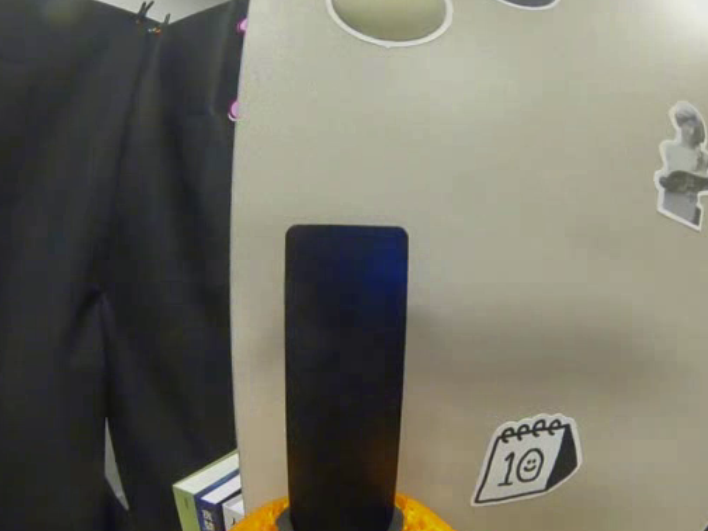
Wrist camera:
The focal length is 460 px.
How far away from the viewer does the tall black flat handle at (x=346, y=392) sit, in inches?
4.6 inches.
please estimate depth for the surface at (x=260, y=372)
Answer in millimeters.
134 millimeters.
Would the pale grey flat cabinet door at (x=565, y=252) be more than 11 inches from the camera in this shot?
No.
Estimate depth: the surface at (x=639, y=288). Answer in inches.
5.7 inches.
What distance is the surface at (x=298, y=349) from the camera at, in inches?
4.6 inches.
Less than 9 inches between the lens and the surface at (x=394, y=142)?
Yes.
